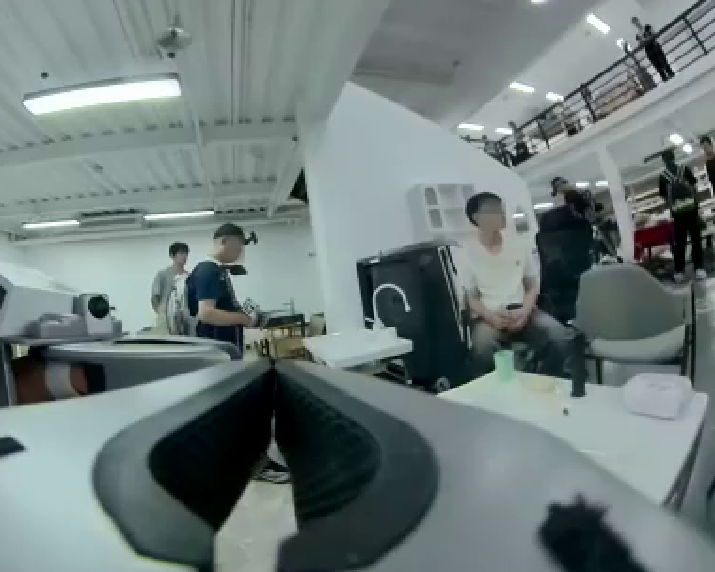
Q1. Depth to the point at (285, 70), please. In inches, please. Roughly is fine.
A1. approximately 69 in

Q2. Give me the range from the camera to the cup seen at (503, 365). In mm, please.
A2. approximately 991 mm

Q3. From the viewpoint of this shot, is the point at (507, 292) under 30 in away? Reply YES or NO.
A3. NO

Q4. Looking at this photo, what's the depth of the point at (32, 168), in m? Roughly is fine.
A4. approximately 1.71 m

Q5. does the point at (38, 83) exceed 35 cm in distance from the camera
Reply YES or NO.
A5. YES

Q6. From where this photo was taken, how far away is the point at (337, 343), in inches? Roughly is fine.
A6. approximately 74 in

